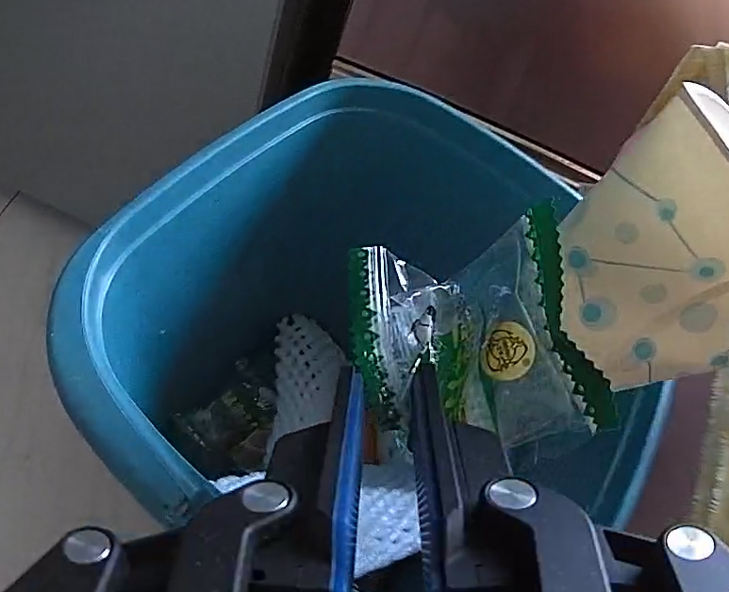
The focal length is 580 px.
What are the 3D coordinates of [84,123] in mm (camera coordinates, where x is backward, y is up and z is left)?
(-691, 223, 380)

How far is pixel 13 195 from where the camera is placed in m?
0.907

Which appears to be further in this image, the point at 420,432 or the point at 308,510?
the point at 420,432

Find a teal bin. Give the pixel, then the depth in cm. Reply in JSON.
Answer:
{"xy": [152, 304], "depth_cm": 21.3}

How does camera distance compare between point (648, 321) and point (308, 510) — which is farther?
point (648, 321)

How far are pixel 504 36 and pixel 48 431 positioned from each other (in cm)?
79.2

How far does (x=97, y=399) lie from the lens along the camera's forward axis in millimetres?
141

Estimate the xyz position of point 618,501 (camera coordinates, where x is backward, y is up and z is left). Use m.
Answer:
(-0.171, -0.070, -0.083)

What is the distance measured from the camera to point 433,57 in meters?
0.601

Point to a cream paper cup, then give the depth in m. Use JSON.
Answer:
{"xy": [689, 267], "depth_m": 0.132}

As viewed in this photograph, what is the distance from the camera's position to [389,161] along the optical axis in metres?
0.264

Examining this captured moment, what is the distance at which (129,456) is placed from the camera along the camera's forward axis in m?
0.138

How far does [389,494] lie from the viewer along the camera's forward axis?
0.229 metres

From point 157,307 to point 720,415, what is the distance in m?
0.215

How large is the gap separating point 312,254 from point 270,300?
1.48 inches

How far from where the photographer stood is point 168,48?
56.2 cm

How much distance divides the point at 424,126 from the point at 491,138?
3.0cm

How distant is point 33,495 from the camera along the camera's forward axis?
0.686 metres
